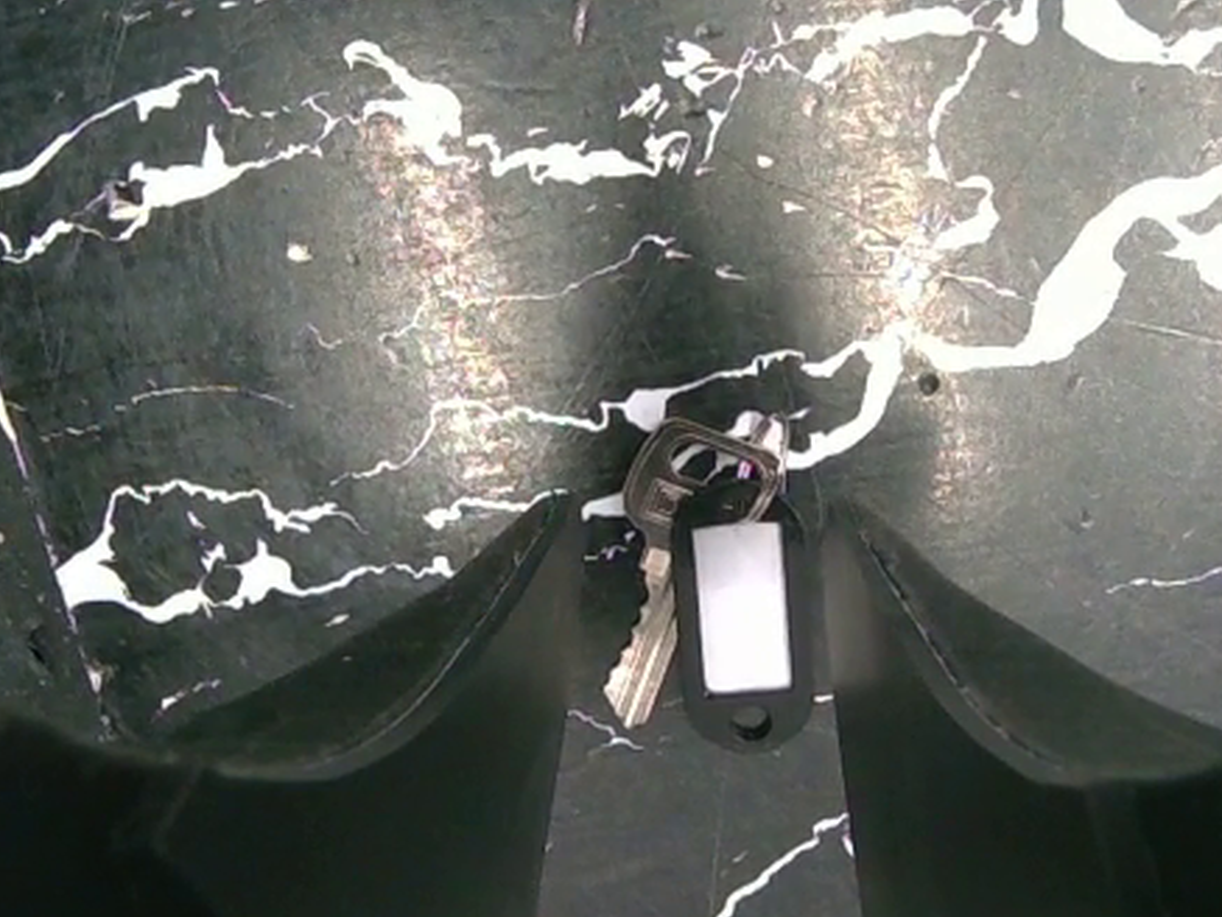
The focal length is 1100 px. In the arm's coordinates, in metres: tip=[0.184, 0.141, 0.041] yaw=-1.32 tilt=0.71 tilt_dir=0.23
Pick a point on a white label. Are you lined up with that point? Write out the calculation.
White label: pixel (745, 624)
Where the gripper would land if lowered vertically: (698, 473)
Error right in the picture ≈ 0.008 m
Error up in the picture ≈ -0.026 m
Picture right, in the arm's axes = (cos(yaw), sin(yaw)) = (cos(-1.32), sin(-1.32)) = (0.248, -0.969)
Picture up, in the arm's axes = (-sin(yaw), cos(yaw)) = (0.969, 0.248)
Move = error right × picture right + error up × picture up = 0.008 × (0.248, -0.969) + (-0.026) × (0.969, 0.248) = (-0.023, -0.014) m
Target = tip + move = (0.184, 0.141) + (-0.023, -0.014) = (0.161, 0.127) m
Distance to move = √((-0.023)² + (-0.014)²) = 0.027 m
Lined up (within 0.02 m)? 0.027 ≥ 0.02, so no
